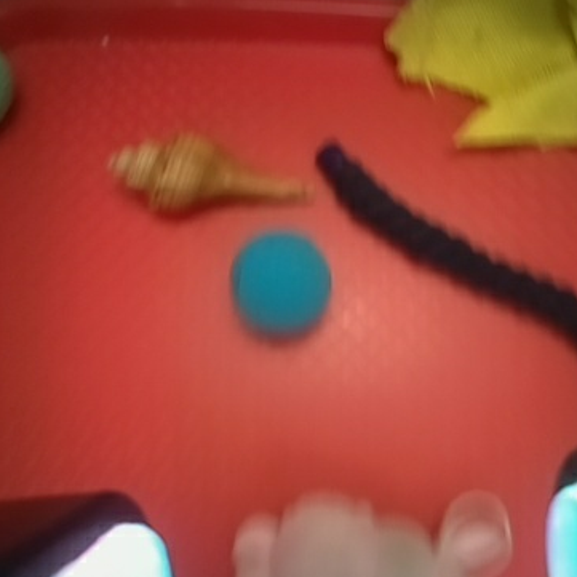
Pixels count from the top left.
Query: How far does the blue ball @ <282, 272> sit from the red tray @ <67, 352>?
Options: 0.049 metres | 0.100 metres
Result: 0.100 metres
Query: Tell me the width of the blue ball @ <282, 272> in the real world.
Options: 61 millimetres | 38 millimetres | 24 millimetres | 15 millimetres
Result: 38 millimetres
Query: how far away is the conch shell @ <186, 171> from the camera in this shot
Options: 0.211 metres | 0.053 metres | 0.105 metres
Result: 0.211 metres
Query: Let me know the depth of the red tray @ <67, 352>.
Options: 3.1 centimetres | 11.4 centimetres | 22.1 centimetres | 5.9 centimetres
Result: 22.1 centimetres
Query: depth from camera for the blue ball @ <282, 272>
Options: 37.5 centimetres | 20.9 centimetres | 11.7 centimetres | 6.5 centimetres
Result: 20.9 centimetres
